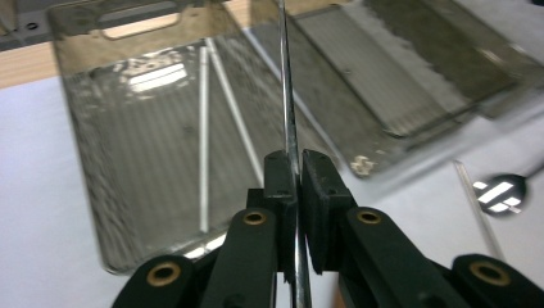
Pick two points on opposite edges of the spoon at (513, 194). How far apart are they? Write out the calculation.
Actual size ≈ 3.8 cm
Opposite edges: (508, 174), (519, 212)
Size in pixels = sqrt((519 - 508)^2 + (212 - 174)^2) = 40 px
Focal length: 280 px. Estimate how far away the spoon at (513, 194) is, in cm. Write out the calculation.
Distance = focal length * actual size / size in pixels = 280 * 3.8 / 40 = 26.6 cm
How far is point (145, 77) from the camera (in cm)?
31.6
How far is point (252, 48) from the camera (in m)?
0.249
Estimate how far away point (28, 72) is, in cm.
32.5
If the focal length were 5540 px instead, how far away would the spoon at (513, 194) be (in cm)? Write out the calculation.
Distance = focal length * actual size / size in pixels = 5540 * 3.8 / 40 = 526.3 cm
